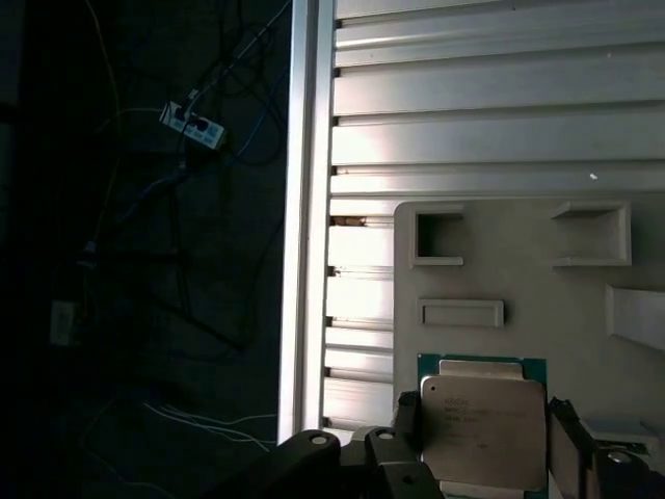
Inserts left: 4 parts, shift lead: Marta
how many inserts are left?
4 parts

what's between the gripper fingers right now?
a computer processor

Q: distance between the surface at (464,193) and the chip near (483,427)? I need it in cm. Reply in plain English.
The distance is about 19.6 centimetres.

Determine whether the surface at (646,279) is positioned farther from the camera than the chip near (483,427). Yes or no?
yes

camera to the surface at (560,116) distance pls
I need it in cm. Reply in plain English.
Approximately 27.4 centimetres.

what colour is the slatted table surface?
The slatted table surface is silver.

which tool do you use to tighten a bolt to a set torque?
a torque wrench

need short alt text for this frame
Gripper at a CPU over a grey fixture plate

